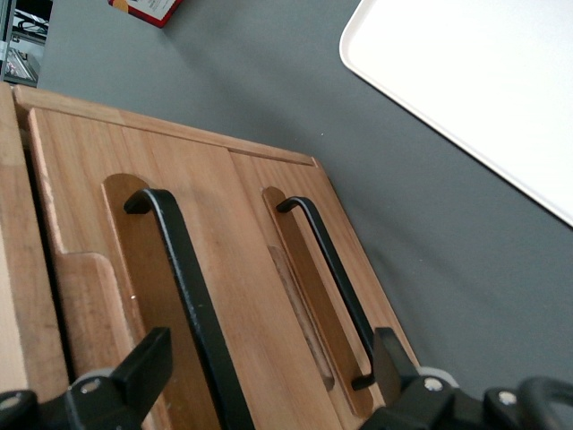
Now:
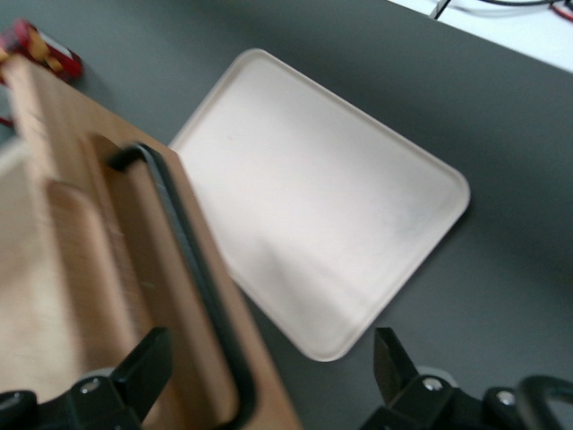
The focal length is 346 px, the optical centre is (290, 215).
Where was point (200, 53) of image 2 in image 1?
out of view
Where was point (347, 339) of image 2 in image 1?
out of view
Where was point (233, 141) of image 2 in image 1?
out of view
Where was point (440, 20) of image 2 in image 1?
out of view
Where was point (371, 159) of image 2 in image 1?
out of view
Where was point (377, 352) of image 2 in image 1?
on the gripper
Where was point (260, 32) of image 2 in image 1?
out of view
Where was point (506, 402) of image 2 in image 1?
on the gripper
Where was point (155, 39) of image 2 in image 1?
out of view
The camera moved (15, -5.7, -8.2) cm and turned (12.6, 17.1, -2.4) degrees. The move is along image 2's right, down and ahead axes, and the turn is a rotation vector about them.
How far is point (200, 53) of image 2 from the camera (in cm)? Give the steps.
Same point in image 1: out of view, so can't triangulate
Depth ≈ 54.3 cm
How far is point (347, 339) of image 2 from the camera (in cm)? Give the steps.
Same point in image 1: out of view, so can't triangulate
Depth ≈ 39.5 cm
